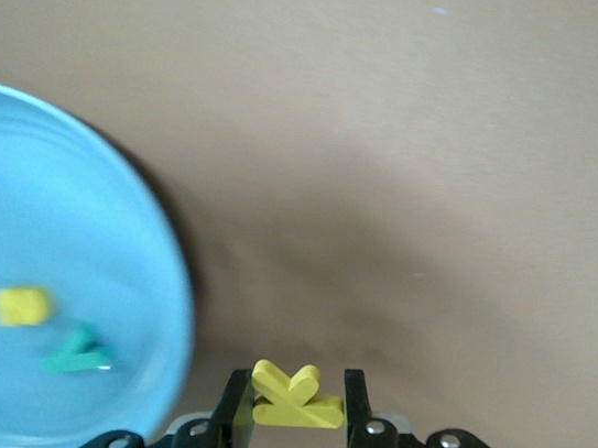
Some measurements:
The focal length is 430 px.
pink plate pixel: No pink plate in this image.
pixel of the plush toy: Not in the image.
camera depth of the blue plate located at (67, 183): 21.0cm.
